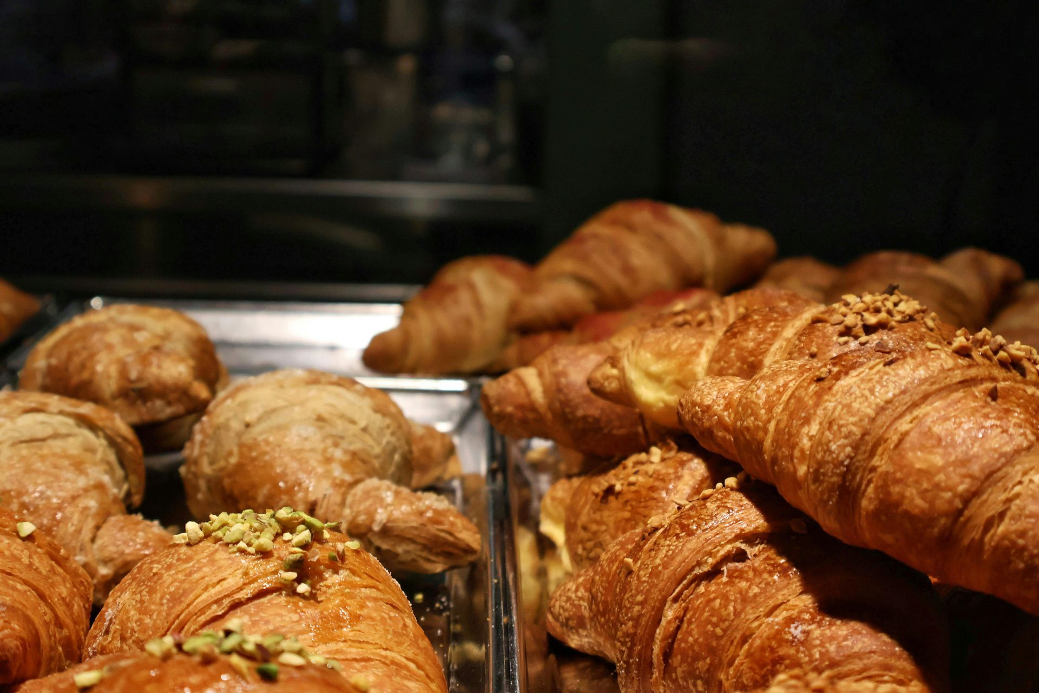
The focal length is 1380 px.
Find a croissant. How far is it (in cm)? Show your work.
Location: (324, 465)
Endpoints: (206, 413), (478, 532)
Apparent size = √((478 - 206)² + (532 - 413)²) = 297 px
Physical size ≈ 12.0 cm
Depth = focal length · physical size / apparent size = 1380 · 12.0 / 297 = 55.8 cm
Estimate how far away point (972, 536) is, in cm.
39.6
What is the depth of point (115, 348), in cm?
61.9
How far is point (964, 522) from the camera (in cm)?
39.8
